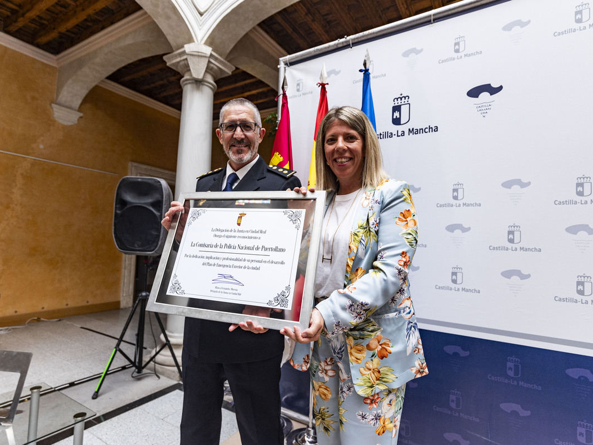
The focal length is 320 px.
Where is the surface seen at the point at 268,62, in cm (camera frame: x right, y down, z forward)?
(-35, -200, 394)

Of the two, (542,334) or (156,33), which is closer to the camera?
(542,334)

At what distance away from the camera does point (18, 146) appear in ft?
14.1

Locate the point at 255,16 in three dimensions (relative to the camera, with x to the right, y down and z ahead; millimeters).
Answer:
(-396, -1990, 3055)

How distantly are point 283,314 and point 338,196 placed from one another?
1.57ft

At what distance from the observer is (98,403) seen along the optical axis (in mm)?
2356

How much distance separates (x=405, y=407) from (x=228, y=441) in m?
1.09

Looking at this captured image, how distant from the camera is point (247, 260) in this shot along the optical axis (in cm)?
101

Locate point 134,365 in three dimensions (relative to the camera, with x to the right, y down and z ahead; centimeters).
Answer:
(-146, 129, 280)

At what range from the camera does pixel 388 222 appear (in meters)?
0.98

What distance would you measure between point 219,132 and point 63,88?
4.84 meters

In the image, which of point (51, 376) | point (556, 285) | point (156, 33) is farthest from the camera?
point (156, 33)

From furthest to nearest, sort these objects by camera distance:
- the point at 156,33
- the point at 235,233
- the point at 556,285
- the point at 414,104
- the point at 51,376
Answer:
1. the point at 156,33
2. the point at 51,376
3. the point at 414,104
4. the point at 556,285
5. the point at 235,233

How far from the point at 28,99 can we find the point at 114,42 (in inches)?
66.5

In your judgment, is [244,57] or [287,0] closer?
[287,0]

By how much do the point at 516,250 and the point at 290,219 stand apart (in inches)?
48.7

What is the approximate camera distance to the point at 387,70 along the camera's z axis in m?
1.97

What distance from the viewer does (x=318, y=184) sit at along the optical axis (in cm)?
117

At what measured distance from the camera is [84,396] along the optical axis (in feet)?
7.97

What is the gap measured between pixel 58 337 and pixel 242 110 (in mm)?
4124

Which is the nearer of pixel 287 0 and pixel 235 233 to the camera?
pixel 235 233

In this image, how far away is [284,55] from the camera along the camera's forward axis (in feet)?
13.7

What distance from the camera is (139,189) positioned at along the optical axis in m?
2.03
